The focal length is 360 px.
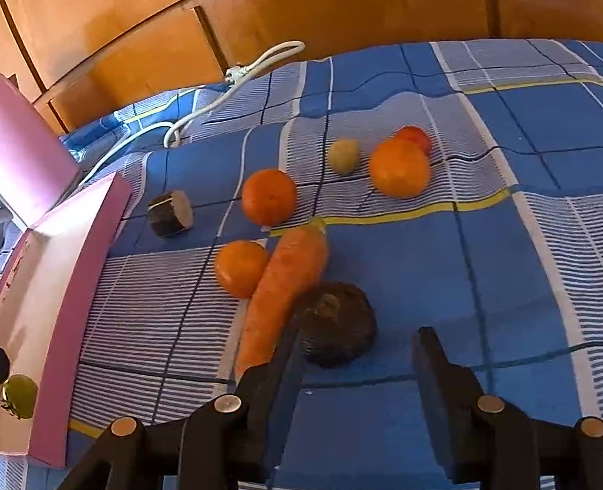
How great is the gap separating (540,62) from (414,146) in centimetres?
24.9

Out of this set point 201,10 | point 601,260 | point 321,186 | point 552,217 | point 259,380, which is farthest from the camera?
point 201,10

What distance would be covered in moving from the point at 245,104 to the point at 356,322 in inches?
13.45

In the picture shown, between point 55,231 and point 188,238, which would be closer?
point 188,238

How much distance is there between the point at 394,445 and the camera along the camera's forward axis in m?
0.124

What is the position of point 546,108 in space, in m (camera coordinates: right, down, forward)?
(0.208, -0.120, 0.237)

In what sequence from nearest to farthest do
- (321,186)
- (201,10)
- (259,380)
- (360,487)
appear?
1. (259,380)
2. (360,487)
3. (321,186)
4. (201,10)

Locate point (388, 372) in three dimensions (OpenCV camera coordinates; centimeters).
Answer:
(3.7, 5.7, 14.8)

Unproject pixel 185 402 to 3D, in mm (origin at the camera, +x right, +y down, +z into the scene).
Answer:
(-65, 84, 172)

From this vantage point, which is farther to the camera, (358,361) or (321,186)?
(321,186)

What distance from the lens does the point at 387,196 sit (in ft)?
0.753

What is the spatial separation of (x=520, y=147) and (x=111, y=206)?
0.368 metres

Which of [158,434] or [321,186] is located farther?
[321,186]

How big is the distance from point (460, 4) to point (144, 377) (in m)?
0.524

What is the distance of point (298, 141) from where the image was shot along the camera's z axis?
0.302 metres

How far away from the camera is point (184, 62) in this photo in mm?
471

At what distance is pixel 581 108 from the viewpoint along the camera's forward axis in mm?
223

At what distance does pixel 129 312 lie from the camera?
0.239 meters

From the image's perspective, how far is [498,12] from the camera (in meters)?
0.348

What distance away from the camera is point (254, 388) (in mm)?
88

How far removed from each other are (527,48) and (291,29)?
31.1 cm

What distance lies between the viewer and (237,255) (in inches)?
7.87

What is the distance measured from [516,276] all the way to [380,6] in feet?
1.314
